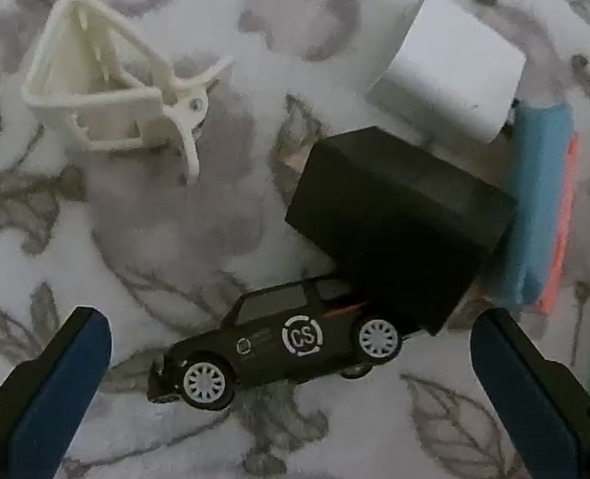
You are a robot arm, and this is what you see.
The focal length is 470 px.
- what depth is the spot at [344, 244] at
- 0.118 meters
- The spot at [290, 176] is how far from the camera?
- 0.149 meters
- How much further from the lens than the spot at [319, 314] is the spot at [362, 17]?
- 0.042 meters
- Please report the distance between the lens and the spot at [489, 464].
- 0.151 meters
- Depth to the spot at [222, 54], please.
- 0.150 meters
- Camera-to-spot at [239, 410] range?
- 0.140 meters
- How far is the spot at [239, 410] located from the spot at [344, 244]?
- 0.064 meters
